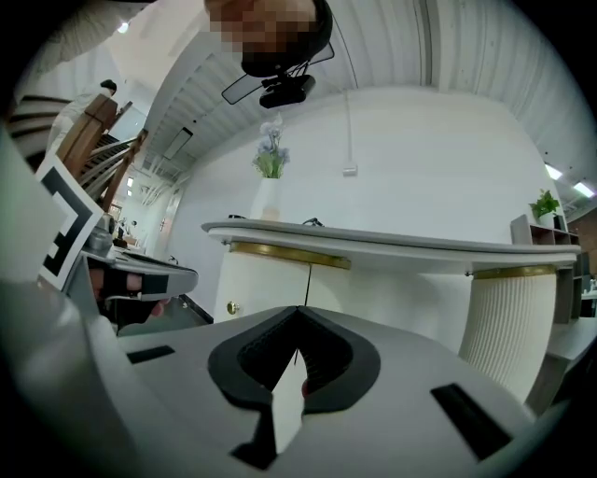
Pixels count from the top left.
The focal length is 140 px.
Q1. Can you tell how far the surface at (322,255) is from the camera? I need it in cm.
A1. 28.2cm

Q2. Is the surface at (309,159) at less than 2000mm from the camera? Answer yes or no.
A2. Yes

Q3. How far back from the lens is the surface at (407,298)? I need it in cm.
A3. 50.3cm

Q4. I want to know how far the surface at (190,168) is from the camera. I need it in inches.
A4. 99.0in

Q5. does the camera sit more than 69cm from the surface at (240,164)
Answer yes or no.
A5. Yes

